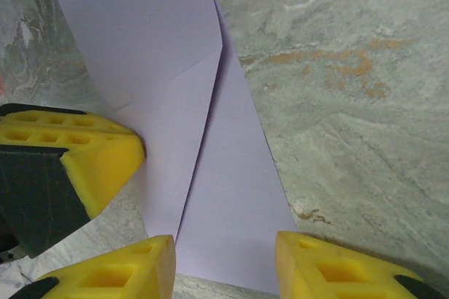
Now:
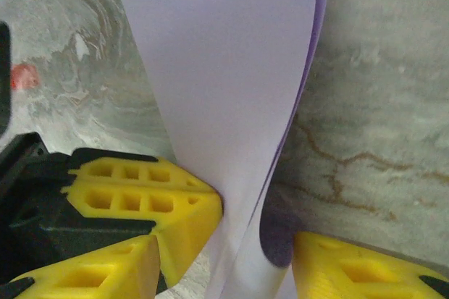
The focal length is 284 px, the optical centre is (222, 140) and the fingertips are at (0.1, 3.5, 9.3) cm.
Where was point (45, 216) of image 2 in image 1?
out of view
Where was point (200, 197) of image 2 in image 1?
[119, 136]
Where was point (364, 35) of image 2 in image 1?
out of view
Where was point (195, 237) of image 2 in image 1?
[115, 170]
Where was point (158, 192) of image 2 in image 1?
[79, 132]
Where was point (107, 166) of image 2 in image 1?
[33, 116]
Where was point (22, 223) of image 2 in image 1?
out of view
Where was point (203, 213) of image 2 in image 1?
[122, 149]
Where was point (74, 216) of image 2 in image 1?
out of view
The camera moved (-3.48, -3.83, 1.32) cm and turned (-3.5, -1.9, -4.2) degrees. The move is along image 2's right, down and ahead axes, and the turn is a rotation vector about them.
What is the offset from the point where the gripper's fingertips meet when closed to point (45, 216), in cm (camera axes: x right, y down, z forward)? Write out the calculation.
Match in image 1: out of view, so can't triangulate
Depth by eye: about 9.8 cm
Right of the camera = (x - centre x) * depth / focal length = (45 - 222) * 9.8 / 284 = -6.1 cm
Down from the camera = (y - centre y) * depth / focal length = (216 - 140) * 9.8 / 284 = 2.6 cm
From the fingertips = (right, down, depth) - fingertips = (-6.1, 2.6, 9.8) - (0.1, 3.5, 9.3) = (-6.2, -0.9, 0.5) cm
If I closed now, would that point be between the fingertips? no
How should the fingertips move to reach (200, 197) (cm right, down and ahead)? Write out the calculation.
Match in image 1: (119, 136)
Lens distortion: small
Corrected for the turn = (119, 136) rotated by (3.5, 1.9, 4.2) degrees = (130, 112)
Disparity in y = 112 - 197 = -85 px
Pixels from centre = 112 - 140 = -28 px
Depth = (focal length * move down - pixels from centre * move ahead) / disparity = (284 * (-3.83) - (-28) * 1.32) / (-85) = (-1087.72 - (-36.96)) / (-85) = -1050.76 / (-85) = 12.4 cm
Right of the camera = (x - centre x) * depth / focal length = (200 - 222) * 12.4 / 284 = -1.0 cm
Down from the camera = (y - centre y) * depth / focal length = (197 - 140) * 12.4 / 284 = 2.5 cm
From the fingertips = (right, down, depth) - fingertips = (-1.0, 2.5, 12.4) - (0.1, 3.5, 9.3) = (-1.1, -1.0, 3.1) cm
If I closed now, would that point be between the fingertips? no
